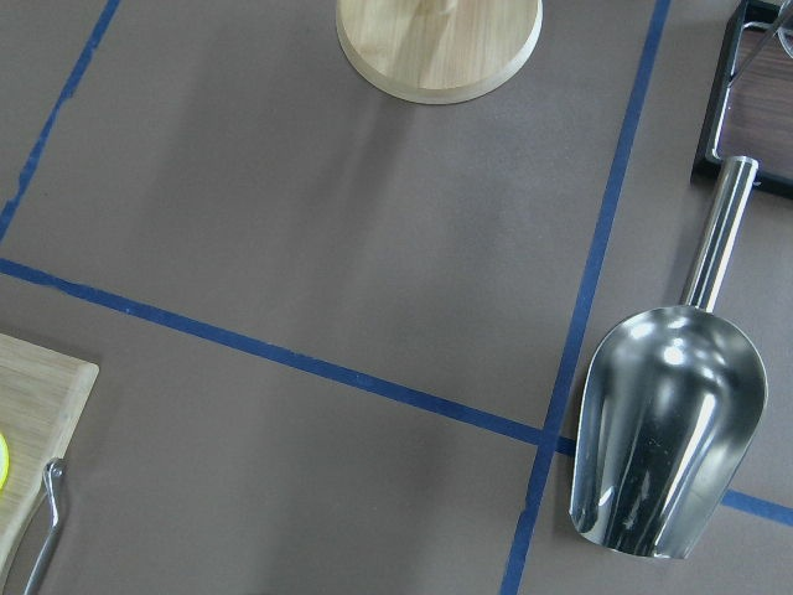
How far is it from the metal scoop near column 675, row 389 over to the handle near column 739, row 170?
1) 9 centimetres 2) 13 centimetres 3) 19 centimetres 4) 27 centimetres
2) 13 centimetres
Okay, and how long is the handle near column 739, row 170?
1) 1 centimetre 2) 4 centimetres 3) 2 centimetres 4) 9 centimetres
4) 9 centimetres
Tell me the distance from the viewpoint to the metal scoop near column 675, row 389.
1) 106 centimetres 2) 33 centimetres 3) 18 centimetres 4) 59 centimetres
2) 33 centimetres
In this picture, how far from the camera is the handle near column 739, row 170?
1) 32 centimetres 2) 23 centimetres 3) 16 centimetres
1) 32 centimetres
